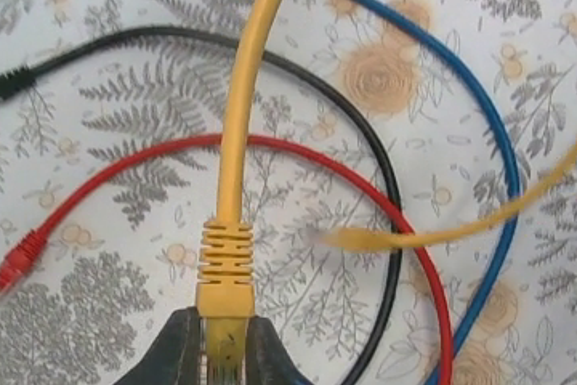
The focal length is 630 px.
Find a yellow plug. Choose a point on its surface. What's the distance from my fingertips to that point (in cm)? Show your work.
Where the fingertips would meet: pixel (223, 329), depth ≈ 14.9 cm
Yellow plug: pixel (226, 295), depth ≈ 14.1 cm
Ahead = object depth - fingertip depth = 14.1 - 14.9 = -0.8 cm
Right of the fingertips ≈ 0.1 cm
Down from the fingertips ≈ -0.8 cm
Distance = √(ahead² + right² + down²) = √((-0.8)² + 0.1² + (-0.8)²) = 1.1 cm
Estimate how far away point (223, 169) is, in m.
0.149
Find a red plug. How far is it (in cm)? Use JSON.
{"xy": [20, 262], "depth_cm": 33.5}
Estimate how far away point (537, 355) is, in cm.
32.8
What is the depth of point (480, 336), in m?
0.331
